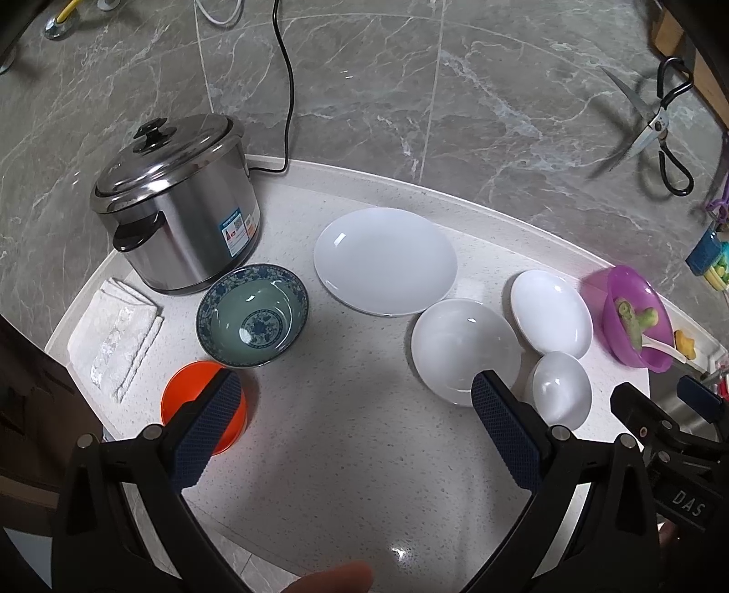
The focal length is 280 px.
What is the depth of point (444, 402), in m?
0.372
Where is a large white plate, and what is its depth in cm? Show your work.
Location: (383, 260)
Edge pixels: (314, 261), (457, 261)
Span in the image = 457 - 314 = 143 px
True span ≈ 25.8 cm
Distance from the camera = focal length · true span / span in the image = 280 · 25.8 / 143 = 50.5 cm
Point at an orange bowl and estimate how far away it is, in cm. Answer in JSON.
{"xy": [191, 379], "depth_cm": 31.9}
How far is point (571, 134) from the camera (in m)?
0.313
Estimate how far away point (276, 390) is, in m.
0.369
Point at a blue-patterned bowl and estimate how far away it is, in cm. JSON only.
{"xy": [254, 311], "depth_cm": 40.8}
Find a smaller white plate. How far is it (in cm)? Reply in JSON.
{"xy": [550, 311], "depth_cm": 46.1}
